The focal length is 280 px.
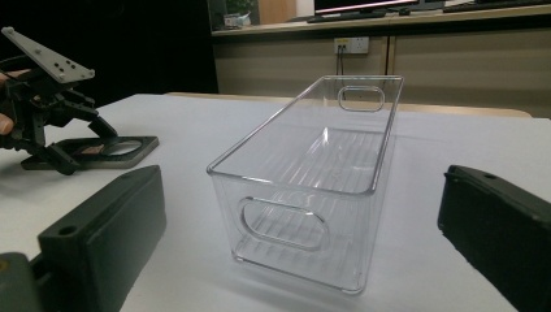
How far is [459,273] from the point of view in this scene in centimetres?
17.4

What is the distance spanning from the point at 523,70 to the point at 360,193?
1538 mm

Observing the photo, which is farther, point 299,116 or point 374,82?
point 374,82

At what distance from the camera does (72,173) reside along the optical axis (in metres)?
0.347

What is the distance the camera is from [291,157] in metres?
0.290

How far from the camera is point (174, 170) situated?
0.333 metres

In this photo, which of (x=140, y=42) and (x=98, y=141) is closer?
(x=98, y=141)

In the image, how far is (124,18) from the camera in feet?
4.879

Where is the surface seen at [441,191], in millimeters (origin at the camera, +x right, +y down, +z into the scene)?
(146, 32, 247)

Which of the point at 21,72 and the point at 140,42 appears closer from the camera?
the point at 21,72

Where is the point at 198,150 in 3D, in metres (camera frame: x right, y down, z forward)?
(-0.103, -0.007, 0.379)

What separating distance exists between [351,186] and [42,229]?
0.951ft

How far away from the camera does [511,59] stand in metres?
1.210

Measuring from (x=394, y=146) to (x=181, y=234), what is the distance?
248mm

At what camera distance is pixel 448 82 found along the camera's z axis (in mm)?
1352

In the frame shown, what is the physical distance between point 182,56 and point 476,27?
1305 mm

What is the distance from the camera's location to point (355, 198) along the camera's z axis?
0.444 ft

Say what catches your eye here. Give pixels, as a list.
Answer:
- clear bin [312, 189]
